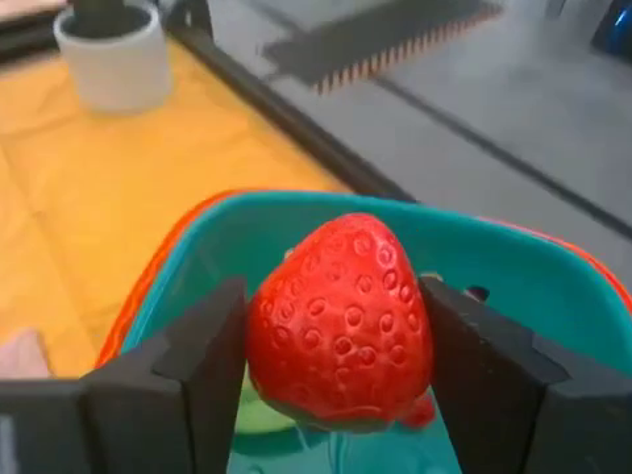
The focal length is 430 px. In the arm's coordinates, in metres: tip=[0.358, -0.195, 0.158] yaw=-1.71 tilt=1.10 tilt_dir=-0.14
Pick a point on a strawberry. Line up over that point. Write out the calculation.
Strawberry: at (341, 320)
Spot straight below the gripper: (328, 309)
Error right in the picture ≈ 0.001 m
Error up in the picture ≈ -0.013 m
Picture right, in the arm's axes = (cos(yaw), sin(yaw)) = (cos(-1.71), sin(-1.71)) = (-0.139, -0.990)
Picture up, in the arm's axes = (-sin(yaw), cos(yaw)) = (0.990, -0.139)
Move = error right · picture right + error up · picture up = 0.001 · (-0.139, -0.990) + (-0.013) · (0.990, -0.139) = (-0.013, 0.001) m
New position = tip + move = (0.358, -0.195) + (-0.013, 0.001) = (0.345, -0.194) m
Distance to move = √((-0.013)² + 0.001²) = 0.013 m
Already lined up (within 0.02 m)? 0.013 < 0.02, so yes
